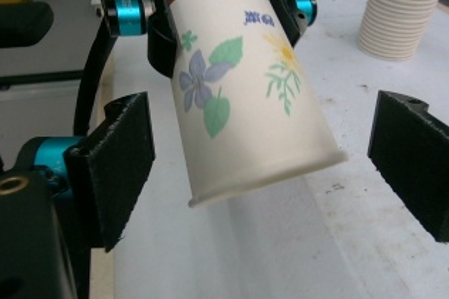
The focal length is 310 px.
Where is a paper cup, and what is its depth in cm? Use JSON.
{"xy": [256, 137], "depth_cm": 9.7}
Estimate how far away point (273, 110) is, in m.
0.101
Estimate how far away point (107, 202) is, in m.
0.076
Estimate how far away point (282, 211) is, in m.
0.217
